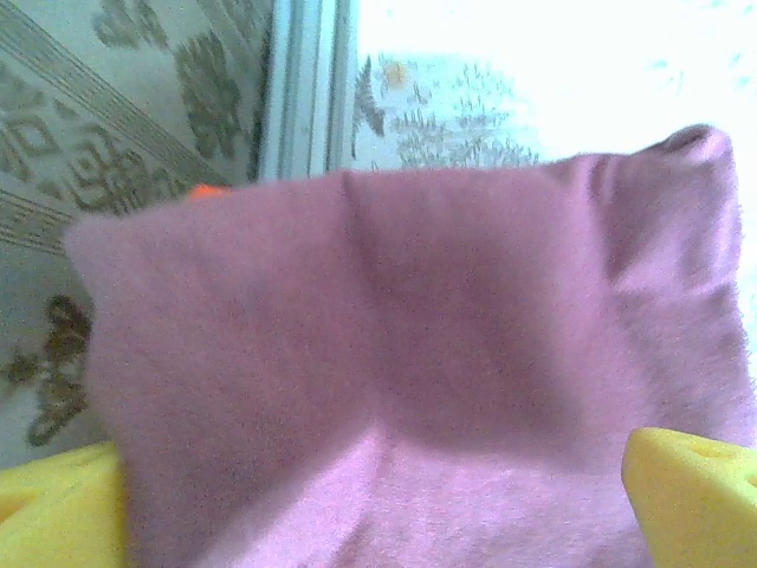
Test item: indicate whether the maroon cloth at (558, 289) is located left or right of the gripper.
right

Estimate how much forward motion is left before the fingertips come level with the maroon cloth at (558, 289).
0.038 m

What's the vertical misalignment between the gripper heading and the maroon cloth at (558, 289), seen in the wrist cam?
0.018 m up

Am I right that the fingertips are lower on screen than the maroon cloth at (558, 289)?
yes

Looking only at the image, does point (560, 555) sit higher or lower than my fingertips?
lower

